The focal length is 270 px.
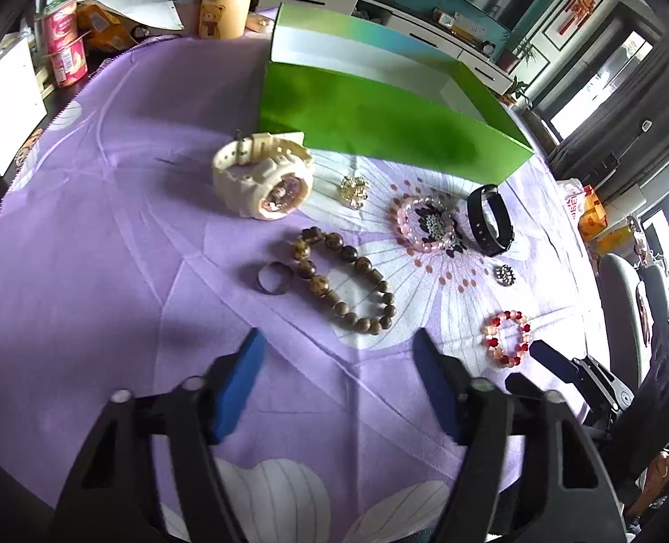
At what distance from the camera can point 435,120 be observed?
0.175 metres

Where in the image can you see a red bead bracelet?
(506,337)

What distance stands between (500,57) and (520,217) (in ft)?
7.833

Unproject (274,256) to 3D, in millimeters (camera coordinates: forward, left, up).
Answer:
(156, 36, 9)

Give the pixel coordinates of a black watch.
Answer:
(488, 221)

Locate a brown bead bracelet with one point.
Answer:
[346,286]

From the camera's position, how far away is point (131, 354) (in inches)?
4.24

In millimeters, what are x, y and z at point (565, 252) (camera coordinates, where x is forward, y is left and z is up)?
(298, -355, 24)

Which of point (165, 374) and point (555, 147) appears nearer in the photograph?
point (165, 374)

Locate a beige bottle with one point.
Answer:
(223, 11)

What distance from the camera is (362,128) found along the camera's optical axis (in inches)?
7.19

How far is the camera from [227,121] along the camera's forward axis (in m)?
0.183

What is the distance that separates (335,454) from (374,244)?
0.448ft

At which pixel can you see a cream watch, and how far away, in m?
(263, 176), 0.131 m

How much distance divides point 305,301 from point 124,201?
138 millimetres

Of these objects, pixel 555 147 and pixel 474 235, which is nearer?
pixel 474 235

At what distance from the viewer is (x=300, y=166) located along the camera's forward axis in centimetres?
14.1

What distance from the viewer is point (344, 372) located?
144 millimetres

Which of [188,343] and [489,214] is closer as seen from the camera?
[188,343]

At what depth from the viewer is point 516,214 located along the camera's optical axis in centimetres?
27.1

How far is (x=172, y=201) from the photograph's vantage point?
0.145 metres

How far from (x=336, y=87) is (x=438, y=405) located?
18.2cm

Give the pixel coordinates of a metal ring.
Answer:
(273, 278)
